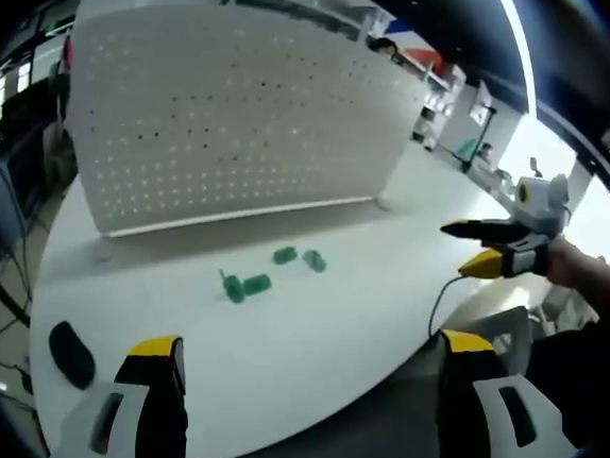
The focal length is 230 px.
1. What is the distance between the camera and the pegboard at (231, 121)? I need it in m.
0.303 meters, roughly.
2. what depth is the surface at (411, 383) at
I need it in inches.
It's 10.0 inches away.
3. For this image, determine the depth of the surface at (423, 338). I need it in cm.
Maybe 32.3 centimeters.
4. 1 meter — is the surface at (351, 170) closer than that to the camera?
Yes
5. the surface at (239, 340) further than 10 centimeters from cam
Yes
